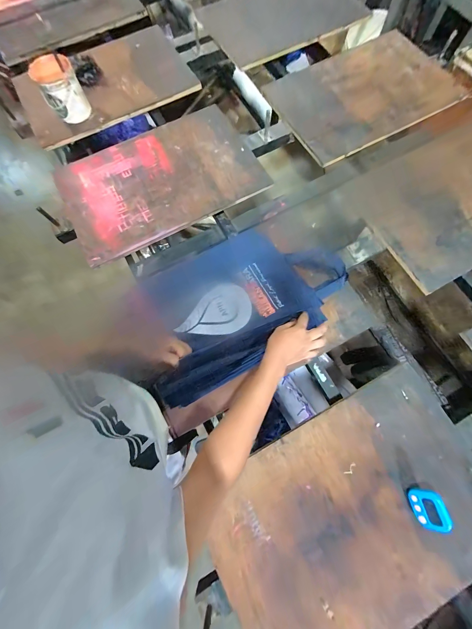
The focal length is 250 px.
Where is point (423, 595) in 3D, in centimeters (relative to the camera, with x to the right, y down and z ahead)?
(35.6, 53.3, 46.6)

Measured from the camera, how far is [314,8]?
117.4cm

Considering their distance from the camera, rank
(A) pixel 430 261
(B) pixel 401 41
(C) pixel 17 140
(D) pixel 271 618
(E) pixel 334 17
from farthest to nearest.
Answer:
(C) pixel 17 140 > (E) pixel 334 17 > (B) pixel 401 41 > (A) pixel 430 261 > (D) pixel 271 618

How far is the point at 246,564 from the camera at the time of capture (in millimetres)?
496

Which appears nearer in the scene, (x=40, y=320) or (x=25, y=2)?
(x=25, y=2)

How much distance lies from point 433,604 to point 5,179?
10.186 ft

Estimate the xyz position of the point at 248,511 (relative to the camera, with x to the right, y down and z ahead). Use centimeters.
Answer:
(2.7, 42.4, 52.9)

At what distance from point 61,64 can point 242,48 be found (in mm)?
1049

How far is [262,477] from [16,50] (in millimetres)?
1819

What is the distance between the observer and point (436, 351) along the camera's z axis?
52.65 inches

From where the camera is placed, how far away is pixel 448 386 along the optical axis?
3.992 ft

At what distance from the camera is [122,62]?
1003 mm

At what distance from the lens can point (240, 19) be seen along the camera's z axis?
1219mm

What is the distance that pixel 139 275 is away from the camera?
2.667 ft

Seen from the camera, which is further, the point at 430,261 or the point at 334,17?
the point at 334,17

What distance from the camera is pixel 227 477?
0.376m

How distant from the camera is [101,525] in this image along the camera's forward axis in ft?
0.693

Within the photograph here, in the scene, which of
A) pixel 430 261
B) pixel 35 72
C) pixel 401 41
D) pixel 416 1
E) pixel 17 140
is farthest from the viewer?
pixel 17 140

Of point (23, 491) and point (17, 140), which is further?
point (17, 140)

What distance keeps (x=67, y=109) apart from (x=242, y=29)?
1.066 m

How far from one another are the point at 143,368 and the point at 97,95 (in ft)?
3.357

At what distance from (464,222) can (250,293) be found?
669mm

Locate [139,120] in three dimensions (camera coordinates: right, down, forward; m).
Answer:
(-0.629, -1.264, 1.606)
